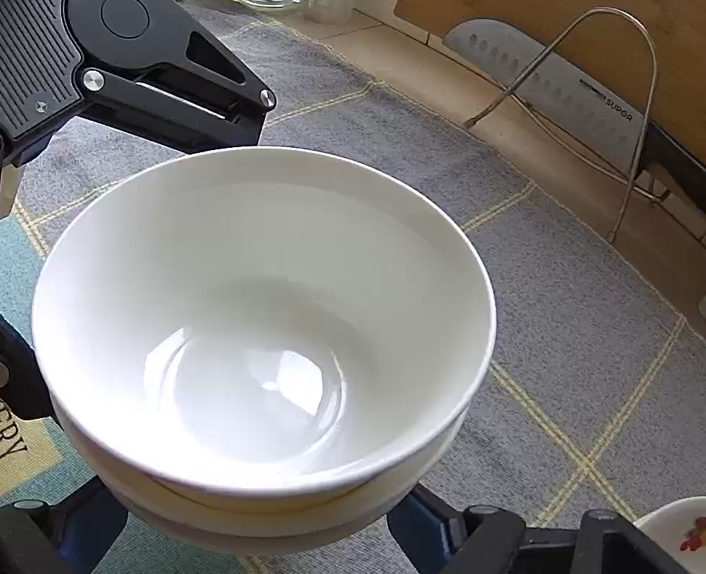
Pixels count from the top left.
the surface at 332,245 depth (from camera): 154mm
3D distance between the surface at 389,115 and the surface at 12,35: 324mm
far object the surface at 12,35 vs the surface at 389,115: the surface at 389,115
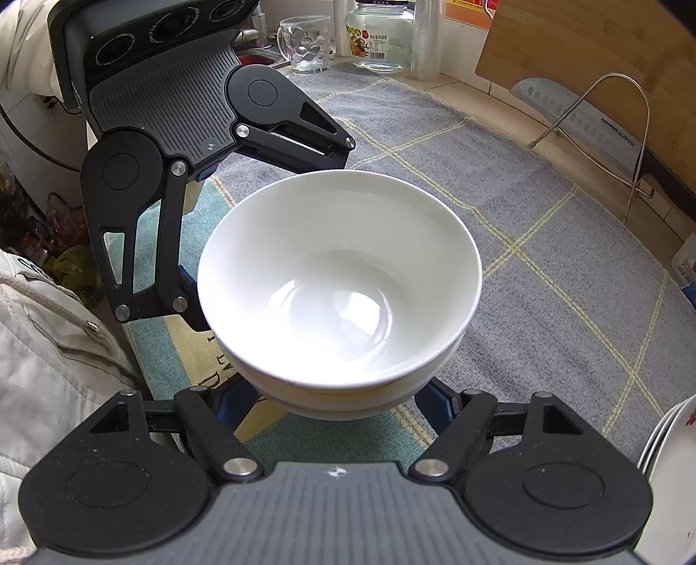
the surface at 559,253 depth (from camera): 228mm
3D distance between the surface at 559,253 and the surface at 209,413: 279mm
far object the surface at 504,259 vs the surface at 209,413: the surface at 504,259
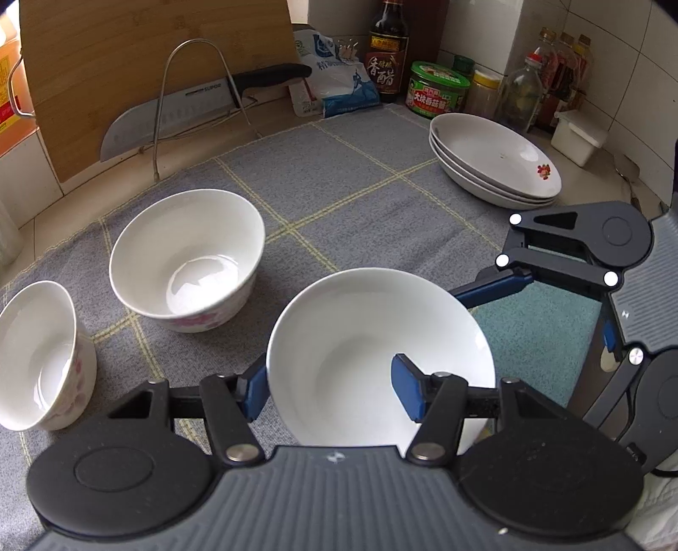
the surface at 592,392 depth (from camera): 195mm
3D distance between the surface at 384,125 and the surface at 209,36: 276mm
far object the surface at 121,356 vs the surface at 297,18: the surface at 297,18
